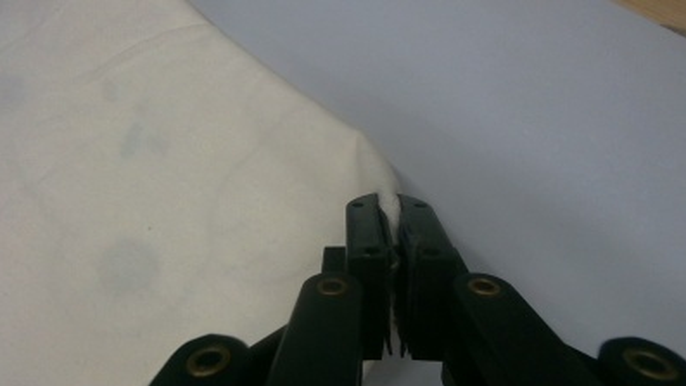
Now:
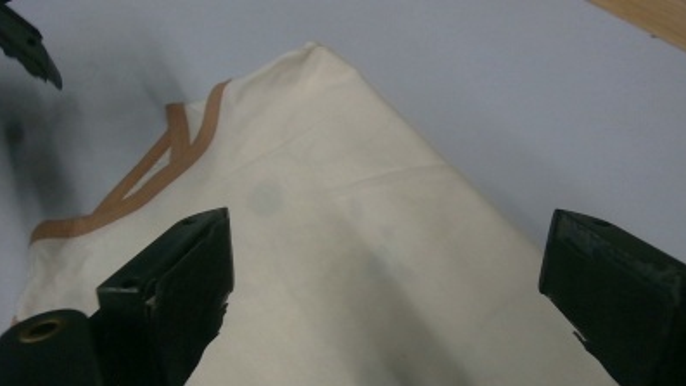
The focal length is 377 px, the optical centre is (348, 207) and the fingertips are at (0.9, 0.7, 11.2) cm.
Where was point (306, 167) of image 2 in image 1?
[58, 56]
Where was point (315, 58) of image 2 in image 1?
out of view
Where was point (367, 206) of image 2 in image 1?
[119, 85]
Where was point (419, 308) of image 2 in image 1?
[168, 177]
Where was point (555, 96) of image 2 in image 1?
out of view
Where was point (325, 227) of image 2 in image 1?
[75, 116]
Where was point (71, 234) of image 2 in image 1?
out of view
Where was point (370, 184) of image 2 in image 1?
[122, 59]
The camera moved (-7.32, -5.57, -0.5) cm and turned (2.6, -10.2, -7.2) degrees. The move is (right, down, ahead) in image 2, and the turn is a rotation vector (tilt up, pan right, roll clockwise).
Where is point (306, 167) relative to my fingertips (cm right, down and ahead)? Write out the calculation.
Match in image 1: (58, 56)
Lens distortion: small
Without the rotation = (58, 56) rotated by (-2.6, 10.2, 7.2) degrees = (173, 63)
Parallax in x = 173 - 306 = -133 px
Pixels from centre = 173 - 348 = -175 px
Depth = (focal length * move right - pixels from centre * move ahead) / parallax = (377 * (-7.32) - (-175) * (-0.5)) / (-133) = (-2759.64 - 87.5) / (-133) = -2847.14 / (-133) = 21.4 cm
Right of the camera = (x - centre x) * depth / focal length = (306 - 348) * 21.4 / 377 = -2.4 cm
Down from the camera = (y - centre y) * depth / focal length = (167 - 207) * 21.4 / 377 = -2.3 cm
From the fingertips = (right, down, depth) - fingertips = (-2.4, -2.3, 21.4) - (0.9, 0.7, 11.2) = (-3.3, -3.0, 10.2) cm
Between the fingers? no
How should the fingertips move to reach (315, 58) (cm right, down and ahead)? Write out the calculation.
Match in image 1: out of view, so can't triangulate
Depth by eye: about 25.4 cm
Right of the camera = (x - centre x) * depth / focal length = (315 - 348) * 25.4 / 377 = -2.2 cm
Down from the camera = (y - centre y) * depth / focal length = (58 - 207) * 25.4 / 377 = -10.0 cm
From the fingertips = (right, down, depth) - fingertips = (-2.2, -10.0, 25.4) - (0.9, 0.7, 11.2) = (-3.1, -10.7, 14.2) cm
Between the fingers? no
